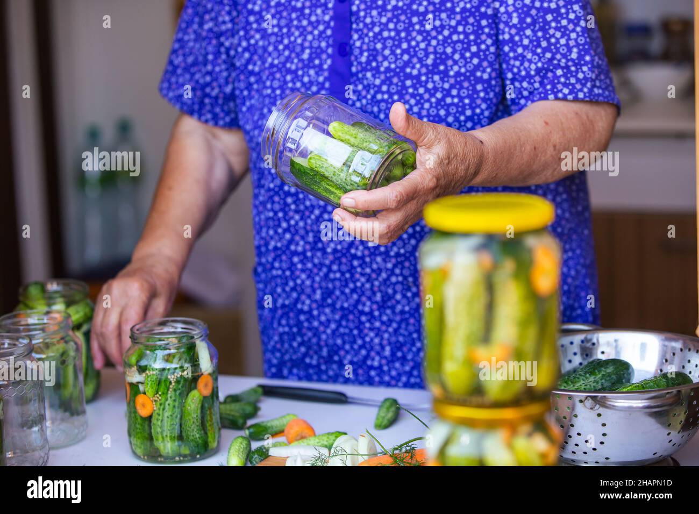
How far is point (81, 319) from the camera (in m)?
1.331
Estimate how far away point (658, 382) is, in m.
0.994
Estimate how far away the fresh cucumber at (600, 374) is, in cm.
103.5
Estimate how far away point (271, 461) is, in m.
1.062
